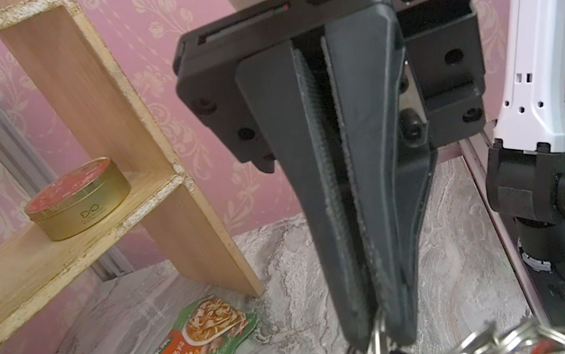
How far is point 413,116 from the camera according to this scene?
0.443ft

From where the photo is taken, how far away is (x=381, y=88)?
108 mm

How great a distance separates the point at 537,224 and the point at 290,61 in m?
0.390

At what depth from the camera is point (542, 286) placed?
0.415 meters

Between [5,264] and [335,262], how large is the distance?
22.06 inches

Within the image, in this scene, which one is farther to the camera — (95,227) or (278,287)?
(278,287)

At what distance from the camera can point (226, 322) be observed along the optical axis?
616 mm

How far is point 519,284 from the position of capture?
1.442 ft

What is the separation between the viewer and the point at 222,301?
2.180ft

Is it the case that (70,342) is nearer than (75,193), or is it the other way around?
(75,193)

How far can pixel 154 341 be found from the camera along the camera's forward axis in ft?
2.285

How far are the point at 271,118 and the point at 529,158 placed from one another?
1.113ft

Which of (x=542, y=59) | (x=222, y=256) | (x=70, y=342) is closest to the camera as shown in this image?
(x=542, y=59)

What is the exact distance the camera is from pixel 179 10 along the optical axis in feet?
2.278

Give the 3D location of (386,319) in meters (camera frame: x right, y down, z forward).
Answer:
(0.025, 0.031, 0.097)

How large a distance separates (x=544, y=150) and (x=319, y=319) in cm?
34.4

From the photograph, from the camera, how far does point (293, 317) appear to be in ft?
1.922

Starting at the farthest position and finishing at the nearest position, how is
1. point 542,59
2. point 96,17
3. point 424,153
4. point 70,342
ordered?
1. point 70,342
2. point 96,17
3. point 542,59
4. point 424,153

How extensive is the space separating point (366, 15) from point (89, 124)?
0.563 metres

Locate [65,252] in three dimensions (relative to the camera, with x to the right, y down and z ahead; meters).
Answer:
(-0.218, 0.072, 0.519)

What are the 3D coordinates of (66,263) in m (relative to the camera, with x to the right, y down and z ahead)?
(-0.207, 0.079, 0.495)

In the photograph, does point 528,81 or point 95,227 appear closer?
point 528,81

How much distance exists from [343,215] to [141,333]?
2.259 feet
